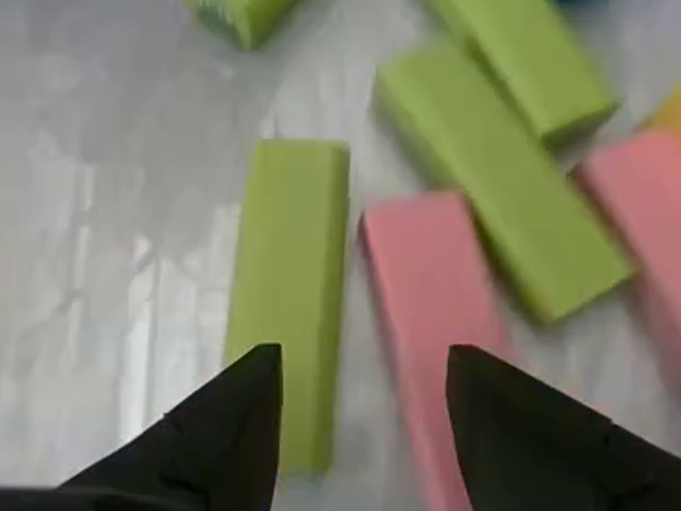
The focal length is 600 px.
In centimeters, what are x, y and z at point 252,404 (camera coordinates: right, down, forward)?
(-1.2, 2.0, 7.9)

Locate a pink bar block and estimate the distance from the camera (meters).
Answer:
[420,328], 0.136 meters

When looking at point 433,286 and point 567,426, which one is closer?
point 567,426

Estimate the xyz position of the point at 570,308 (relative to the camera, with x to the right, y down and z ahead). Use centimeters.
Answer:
(5.1, 1.2, 13.8)

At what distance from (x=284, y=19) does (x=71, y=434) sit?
12.8cm

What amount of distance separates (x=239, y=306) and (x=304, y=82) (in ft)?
0.234

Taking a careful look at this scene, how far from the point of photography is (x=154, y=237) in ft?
0.499

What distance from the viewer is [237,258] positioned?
0.139 m

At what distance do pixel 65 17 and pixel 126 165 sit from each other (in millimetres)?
54

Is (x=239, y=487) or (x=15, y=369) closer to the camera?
(x=239, y=487)

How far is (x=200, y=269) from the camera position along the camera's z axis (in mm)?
150

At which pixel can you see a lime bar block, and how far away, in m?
(291, 293), 0.135 m

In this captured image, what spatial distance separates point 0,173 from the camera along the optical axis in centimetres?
15.5

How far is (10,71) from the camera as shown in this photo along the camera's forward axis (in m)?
0.166

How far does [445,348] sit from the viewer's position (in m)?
0.134

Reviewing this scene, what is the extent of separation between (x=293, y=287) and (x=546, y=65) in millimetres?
88

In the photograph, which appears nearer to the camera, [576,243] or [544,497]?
[544,497]

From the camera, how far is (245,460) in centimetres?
7.5

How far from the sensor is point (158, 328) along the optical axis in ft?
0.474
